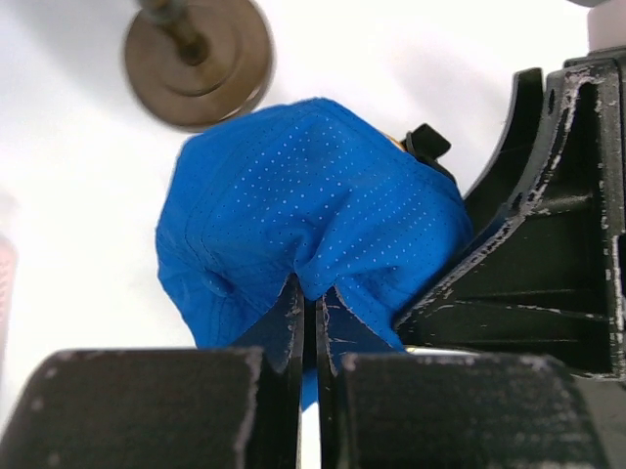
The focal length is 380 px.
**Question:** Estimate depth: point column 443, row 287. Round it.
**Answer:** Looks like 15 centimetres.

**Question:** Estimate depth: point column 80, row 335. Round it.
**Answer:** Looks like 39 centimetres.

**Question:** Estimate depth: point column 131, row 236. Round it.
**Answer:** Looks like 39 centimetres.

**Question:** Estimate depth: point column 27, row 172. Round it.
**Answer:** Looks like 41 centimetres.

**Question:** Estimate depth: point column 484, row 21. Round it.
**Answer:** Looks like 38 centimetres.

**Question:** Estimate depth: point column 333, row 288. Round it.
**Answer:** Looks like 12 centimetres.

